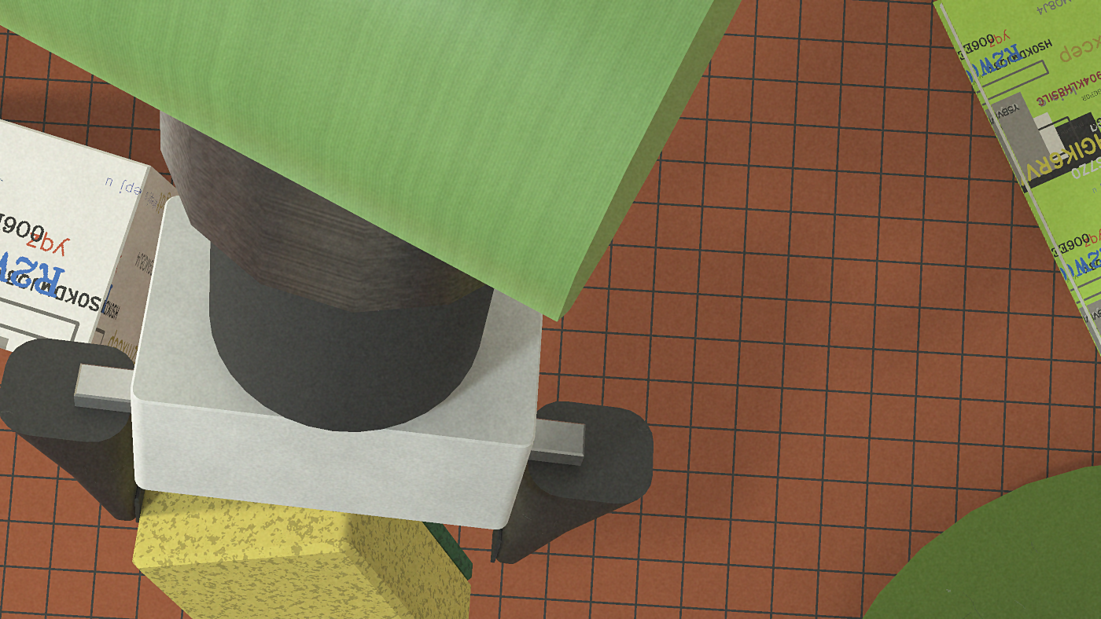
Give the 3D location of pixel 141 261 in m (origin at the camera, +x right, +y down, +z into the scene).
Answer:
(-0.135, -0.016, 0.656)

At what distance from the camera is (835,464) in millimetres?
699

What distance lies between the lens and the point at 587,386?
701mm

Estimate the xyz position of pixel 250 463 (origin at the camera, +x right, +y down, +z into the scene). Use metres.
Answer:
(-0.066, 0.034, 0.439)

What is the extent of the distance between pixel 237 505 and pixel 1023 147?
0.33 m

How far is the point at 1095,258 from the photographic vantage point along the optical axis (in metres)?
0.70

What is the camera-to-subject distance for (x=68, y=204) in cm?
62.7

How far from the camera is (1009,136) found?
2.297 feet

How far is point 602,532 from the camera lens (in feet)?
2.28

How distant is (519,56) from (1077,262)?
18.27 inches

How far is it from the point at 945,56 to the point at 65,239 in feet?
1.04

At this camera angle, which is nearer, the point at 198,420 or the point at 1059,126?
the point at 198,420

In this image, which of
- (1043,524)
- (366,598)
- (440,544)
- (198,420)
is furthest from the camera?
(1043,524)

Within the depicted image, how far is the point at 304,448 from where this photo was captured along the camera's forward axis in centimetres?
43.1

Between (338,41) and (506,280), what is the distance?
0.05m

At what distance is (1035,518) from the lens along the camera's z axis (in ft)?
2.24

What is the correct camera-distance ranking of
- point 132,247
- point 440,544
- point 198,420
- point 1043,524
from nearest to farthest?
point 198,420
point 440,544
point 132,247
point 1043,524

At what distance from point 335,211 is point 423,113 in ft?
0.18

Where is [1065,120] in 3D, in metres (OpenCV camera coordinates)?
(0.182, -0.067, 0.701)

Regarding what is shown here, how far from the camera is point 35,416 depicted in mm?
465

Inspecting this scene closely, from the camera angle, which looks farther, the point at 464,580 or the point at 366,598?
the point at 464,580

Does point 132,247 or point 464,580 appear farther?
point 132,247

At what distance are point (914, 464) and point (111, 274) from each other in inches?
11.20
